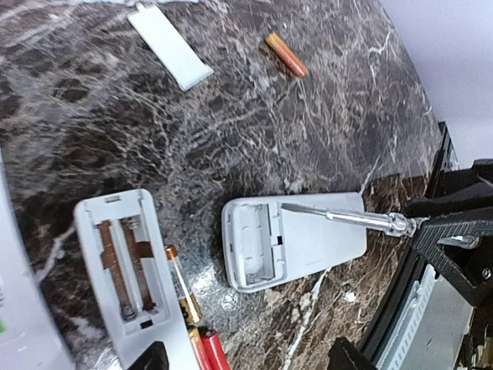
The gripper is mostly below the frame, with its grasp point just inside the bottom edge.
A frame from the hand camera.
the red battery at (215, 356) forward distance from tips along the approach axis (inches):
1.4
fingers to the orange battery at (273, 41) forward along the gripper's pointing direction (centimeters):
17.1
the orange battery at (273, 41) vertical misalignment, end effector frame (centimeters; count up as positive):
12.0
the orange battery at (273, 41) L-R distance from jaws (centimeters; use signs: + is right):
2.0
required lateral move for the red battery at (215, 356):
left
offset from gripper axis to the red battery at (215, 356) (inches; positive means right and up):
(-0.7, -2.0)
